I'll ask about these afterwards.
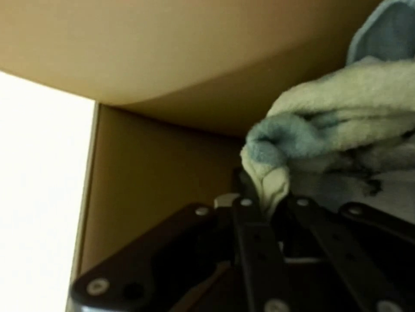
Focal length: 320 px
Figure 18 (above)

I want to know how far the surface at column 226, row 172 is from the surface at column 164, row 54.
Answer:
3.3 in
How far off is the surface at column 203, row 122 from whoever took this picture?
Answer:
8.8 in
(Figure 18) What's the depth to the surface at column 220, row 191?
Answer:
7.8 in
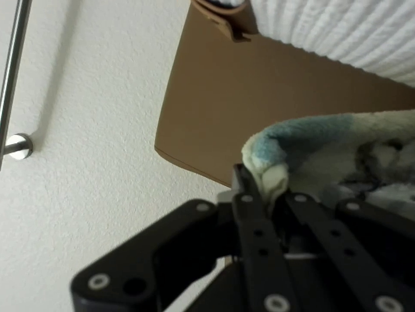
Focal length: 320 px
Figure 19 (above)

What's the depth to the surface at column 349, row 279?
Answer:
3.1 in
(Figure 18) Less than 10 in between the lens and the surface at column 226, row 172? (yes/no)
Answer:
Yes
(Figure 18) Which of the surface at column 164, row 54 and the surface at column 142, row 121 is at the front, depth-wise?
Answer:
The surface at column 164, row 54
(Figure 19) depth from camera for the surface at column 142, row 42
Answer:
21.3 in
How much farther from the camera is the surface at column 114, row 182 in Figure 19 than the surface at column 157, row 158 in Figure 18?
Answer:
15.9 in
